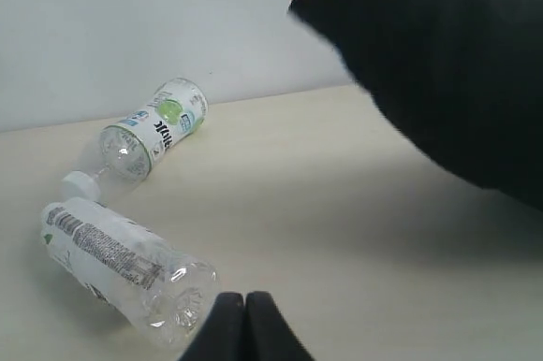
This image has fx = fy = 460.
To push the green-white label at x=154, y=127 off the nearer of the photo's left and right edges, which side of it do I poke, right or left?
Right
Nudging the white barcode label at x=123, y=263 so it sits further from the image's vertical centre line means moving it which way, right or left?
Left
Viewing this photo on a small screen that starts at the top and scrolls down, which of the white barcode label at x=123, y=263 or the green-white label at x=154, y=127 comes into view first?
The green-white label
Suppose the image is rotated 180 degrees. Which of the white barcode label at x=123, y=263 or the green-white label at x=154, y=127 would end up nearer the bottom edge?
The green-white label
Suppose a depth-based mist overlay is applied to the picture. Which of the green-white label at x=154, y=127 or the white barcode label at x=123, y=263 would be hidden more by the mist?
The green-white label
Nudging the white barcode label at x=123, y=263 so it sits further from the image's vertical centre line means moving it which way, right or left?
Left
